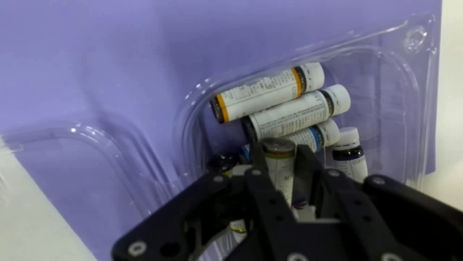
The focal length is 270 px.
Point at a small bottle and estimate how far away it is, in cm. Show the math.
Location: (348, 149)
Endpoints: (333, 158), (363, 152)
Span in pixels = sqrt((363 - 333)**2 + (158 - 152)**2) = 31 px
Real span ~ 2.4 cm
Distance = focal length * real span / span in pixels = 270 * 2.4 / 31 = 20.9 cm
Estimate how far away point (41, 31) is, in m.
0.15
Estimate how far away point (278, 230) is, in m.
0.08
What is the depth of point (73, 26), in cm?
15.4
